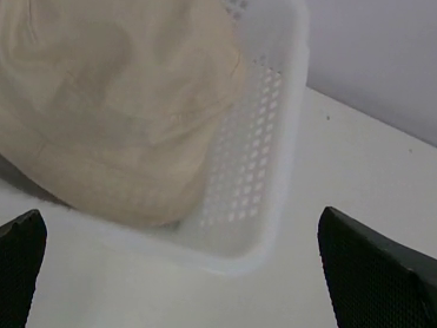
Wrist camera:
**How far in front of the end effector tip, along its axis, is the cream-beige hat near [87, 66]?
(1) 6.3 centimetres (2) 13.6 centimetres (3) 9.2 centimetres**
(2)

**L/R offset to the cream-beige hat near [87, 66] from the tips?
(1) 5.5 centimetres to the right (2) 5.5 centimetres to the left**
(2)

